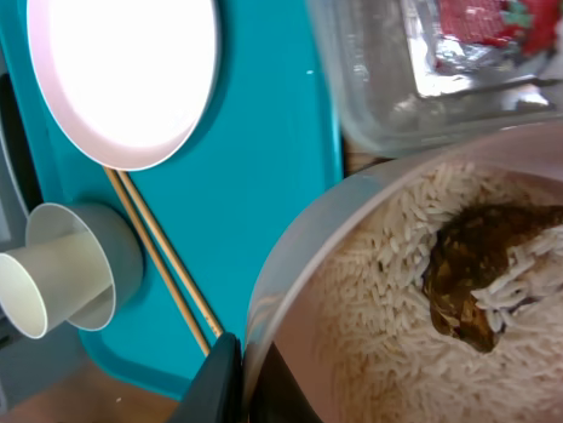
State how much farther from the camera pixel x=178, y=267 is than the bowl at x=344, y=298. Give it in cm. About 21.6 cm
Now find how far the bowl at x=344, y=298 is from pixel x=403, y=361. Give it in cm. About 2.9 cm
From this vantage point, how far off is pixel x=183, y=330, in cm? About 35.2 cm
